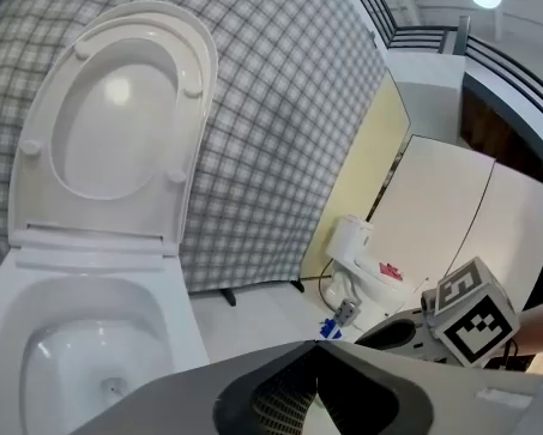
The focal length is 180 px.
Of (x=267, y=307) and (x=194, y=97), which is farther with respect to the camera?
(x=267, y=307)

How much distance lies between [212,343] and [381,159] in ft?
5.533

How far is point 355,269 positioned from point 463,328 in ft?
3.544

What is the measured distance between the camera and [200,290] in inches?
33.61

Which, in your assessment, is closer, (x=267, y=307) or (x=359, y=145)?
(x=267, y=307)

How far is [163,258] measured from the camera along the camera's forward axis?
15.17 inches

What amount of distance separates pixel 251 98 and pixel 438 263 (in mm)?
1731

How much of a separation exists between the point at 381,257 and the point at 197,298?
1.552m

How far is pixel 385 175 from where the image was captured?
146.8 centimetres

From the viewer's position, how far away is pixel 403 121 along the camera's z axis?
1282 millimetres

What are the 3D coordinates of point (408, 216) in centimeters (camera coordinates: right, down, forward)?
(123.4, -4.6, 136.8)

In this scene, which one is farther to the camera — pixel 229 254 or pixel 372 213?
pixel 372 213

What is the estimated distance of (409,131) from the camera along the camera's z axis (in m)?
1.485

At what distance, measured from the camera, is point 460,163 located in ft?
3.532

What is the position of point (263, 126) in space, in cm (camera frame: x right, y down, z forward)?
(-4.2, -37.1, 72.4)

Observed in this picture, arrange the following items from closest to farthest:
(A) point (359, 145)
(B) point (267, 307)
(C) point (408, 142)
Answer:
(B) point (267, 307)
(A) point (359, 145)
(C) point (408, 142)

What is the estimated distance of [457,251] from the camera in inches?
39.05

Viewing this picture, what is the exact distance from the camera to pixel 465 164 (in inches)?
41.09

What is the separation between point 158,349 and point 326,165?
42.21 inches

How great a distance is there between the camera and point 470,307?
0.079m

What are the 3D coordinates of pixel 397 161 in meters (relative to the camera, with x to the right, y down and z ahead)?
(1.226, -0.612, 1.532)

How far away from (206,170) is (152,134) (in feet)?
1.128

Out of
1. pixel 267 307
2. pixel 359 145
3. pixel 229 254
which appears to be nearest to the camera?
pixel 229 254
